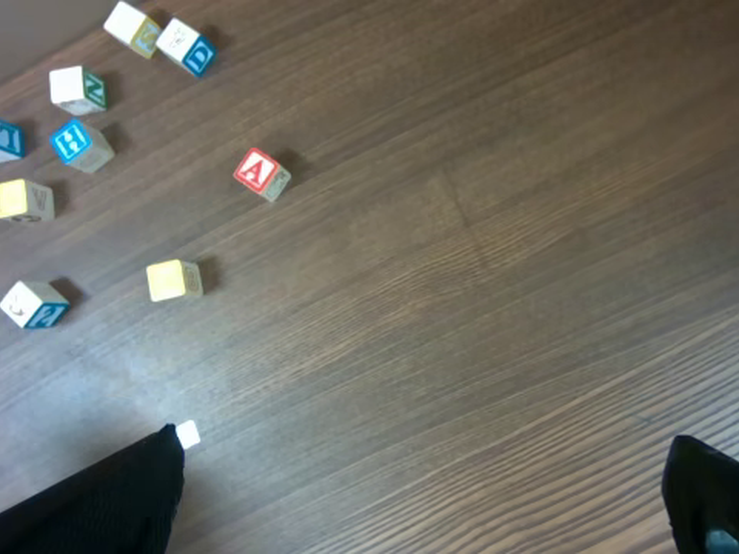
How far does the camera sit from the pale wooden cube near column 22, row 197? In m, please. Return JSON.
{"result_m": 0.430}
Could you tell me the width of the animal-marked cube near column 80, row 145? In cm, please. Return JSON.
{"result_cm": 4.0}
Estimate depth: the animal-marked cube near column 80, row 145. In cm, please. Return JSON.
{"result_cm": 43.1}
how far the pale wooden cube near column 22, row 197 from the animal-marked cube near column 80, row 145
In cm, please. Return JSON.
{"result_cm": 6.8}
